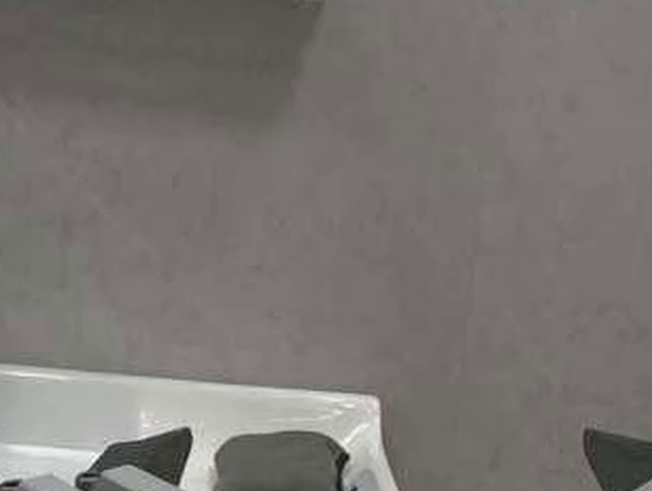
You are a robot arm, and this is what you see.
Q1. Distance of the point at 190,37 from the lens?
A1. 75.1 cm

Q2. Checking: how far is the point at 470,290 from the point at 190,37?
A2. 34.7 cm

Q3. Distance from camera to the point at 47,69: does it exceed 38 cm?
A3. yes

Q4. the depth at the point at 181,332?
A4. 76.3 cm

